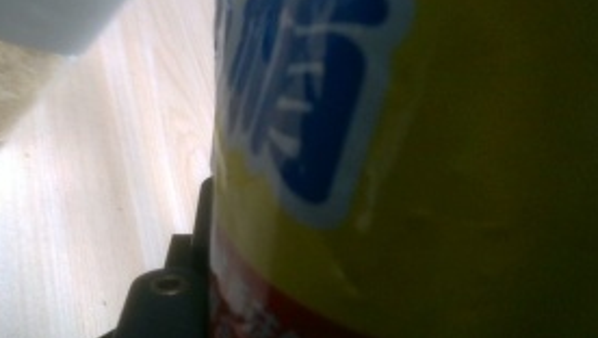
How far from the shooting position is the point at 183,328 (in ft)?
0.231

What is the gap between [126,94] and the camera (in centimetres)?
28.9

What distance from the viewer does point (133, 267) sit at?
222mm

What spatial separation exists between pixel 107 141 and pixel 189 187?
6.0 cm

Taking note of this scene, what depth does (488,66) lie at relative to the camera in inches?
1.77

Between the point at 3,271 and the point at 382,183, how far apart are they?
0.578 feet

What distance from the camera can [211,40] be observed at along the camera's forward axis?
1.396 ft

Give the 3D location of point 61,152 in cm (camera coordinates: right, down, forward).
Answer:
(-11.9, -0.8, 22.2)

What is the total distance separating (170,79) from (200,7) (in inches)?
5.37

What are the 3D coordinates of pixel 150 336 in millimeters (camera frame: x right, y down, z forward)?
(-22, 25, 68)

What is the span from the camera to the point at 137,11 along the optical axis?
1.147ft

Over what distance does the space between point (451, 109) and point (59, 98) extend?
0.244 metres

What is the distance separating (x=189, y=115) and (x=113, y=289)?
6.19 inches

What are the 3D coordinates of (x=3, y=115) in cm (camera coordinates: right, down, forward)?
(-12.0, -2.2, 17.7)

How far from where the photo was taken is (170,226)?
0.258 m

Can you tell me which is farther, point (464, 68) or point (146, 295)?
point (146, 295)

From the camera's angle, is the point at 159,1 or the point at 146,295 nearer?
the point at 146,295

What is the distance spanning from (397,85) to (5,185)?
0.197 m

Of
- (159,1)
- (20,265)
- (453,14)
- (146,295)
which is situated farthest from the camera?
(159,1)

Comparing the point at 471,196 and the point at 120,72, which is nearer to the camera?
the point at 471,196

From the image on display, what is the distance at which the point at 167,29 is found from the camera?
0.374 metres

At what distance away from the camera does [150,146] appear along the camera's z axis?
0.921 ft

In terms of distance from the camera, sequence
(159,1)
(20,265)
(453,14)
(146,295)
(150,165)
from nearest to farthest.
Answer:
(453,14) → (146,295) → (20,265) → (150,165) → (159,1)
